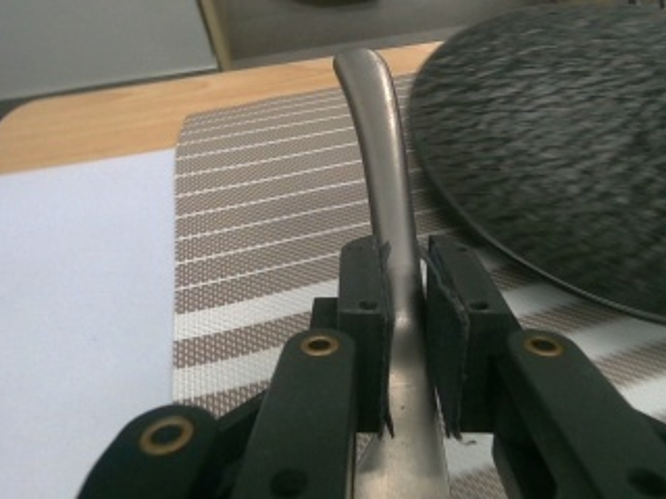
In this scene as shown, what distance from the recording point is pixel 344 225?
19.4 cm

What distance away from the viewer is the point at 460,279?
8.6cm

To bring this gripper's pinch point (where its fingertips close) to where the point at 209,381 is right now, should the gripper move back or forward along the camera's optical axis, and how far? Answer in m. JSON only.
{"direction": "forward", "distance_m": 0.044}

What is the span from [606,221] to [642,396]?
0.07 m

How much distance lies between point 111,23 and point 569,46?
119.7cm

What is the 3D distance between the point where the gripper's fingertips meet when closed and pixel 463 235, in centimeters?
8.5

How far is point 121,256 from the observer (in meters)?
0.19

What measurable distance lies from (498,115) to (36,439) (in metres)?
0.22

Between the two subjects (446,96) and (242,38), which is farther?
(242,38)

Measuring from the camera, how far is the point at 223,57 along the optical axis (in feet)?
4.09

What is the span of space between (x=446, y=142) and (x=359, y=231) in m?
0.06

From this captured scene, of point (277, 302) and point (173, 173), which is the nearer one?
point (277, 302)

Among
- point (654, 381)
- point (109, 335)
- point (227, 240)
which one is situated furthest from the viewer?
point (227, 240)

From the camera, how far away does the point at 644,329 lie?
0.509 ft

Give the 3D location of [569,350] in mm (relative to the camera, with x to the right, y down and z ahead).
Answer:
(36, 15, 67)

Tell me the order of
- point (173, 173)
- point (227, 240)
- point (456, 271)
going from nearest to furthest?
point (456, 271) → point (227, 240) → point (173, 173)

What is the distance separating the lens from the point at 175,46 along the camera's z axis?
1.20 m

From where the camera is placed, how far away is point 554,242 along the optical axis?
0.16 meters

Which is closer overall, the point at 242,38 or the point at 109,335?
the point at 109,335

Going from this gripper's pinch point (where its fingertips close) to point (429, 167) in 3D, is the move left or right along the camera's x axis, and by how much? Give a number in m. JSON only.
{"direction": "right", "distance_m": 0.023}

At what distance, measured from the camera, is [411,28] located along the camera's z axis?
145.1 centimetres

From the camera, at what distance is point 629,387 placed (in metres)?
0.14

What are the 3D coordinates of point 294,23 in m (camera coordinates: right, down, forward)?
(-0.126, -0.749, 1.500)

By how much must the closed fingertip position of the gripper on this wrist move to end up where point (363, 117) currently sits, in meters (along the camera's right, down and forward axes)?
(-0.006, -0.049, 0.029)

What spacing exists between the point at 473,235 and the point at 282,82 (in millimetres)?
176

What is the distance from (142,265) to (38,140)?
14.8cm

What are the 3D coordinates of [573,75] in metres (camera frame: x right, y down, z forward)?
(0.126, -0.091, 0.228)
